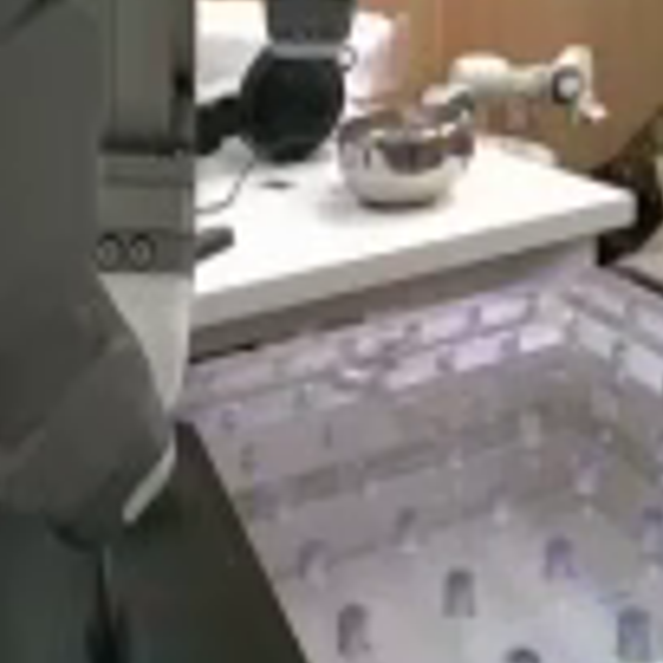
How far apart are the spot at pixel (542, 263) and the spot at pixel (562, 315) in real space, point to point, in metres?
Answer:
0.385m.
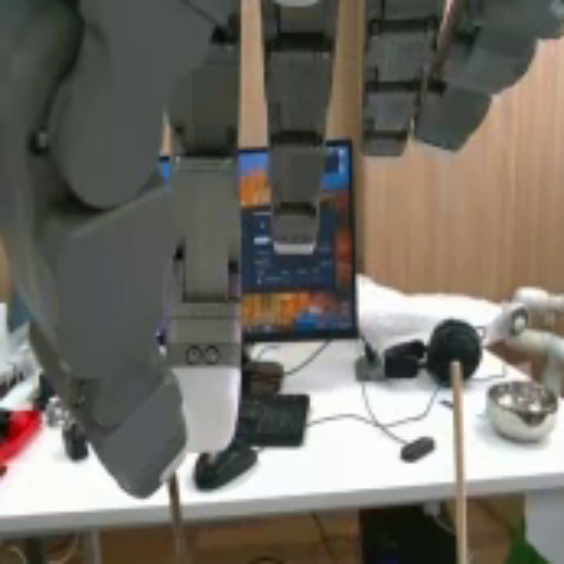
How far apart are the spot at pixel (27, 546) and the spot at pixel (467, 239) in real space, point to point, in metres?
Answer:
2.301m.
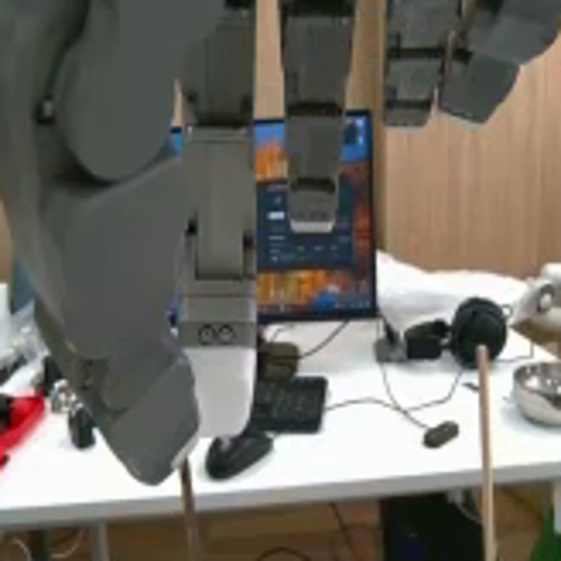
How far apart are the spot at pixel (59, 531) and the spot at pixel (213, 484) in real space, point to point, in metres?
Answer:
1.534m.
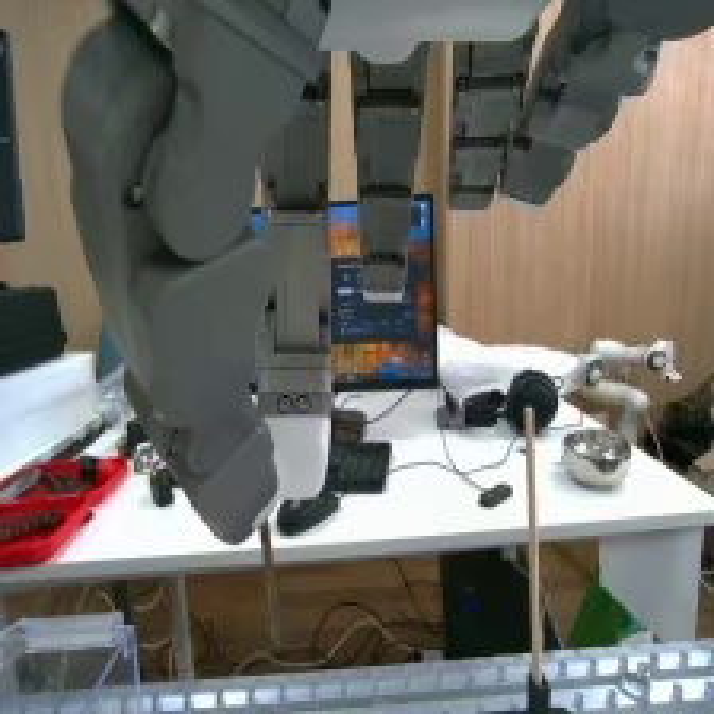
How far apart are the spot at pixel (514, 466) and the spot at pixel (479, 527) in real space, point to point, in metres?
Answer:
0.200m.
